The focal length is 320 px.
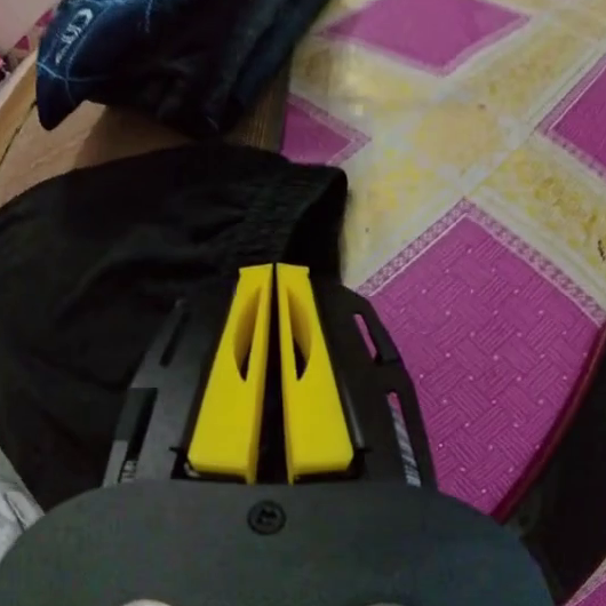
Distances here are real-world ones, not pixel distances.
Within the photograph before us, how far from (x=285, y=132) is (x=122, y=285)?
218 millimetres

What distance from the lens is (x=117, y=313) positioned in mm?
269

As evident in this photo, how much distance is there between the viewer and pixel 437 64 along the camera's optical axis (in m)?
0.255

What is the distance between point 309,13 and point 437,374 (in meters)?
0.444

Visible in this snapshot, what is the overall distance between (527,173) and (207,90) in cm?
28.9

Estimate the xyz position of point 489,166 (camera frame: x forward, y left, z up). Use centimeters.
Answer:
(21.6, -14.9, 10.3)

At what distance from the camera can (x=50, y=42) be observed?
0.286 metres

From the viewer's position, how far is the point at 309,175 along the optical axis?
0.241 metres

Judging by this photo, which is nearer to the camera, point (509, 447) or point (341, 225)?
point (509, 447)

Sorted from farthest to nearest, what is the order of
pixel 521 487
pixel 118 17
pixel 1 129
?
pixel 1 129 > pixel 118 17 > pixel 521 487

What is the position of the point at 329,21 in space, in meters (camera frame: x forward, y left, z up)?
(0.324, -0.043, 0.368)

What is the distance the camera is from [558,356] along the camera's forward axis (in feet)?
0.564

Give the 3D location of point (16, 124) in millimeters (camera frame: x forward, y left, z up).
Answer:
(726, 993, 598)

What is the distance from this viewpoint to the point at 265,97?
0.308m

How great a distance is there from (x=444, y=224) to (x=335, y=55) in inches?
9.73

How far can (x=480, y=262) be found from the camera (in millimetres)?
205

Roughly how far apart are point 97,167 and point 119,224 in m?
0.146

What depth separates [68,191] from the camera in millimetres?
382

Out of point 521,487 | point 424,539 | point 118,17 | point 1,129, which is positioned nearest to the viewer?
point 424,539

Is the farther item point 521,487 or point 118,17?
point 118,17

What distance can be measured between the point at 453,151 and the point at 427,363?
16.7cm

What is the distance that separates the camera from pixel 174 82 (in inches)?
9.34

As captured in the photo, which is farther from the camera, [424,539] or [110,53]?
[110,53]
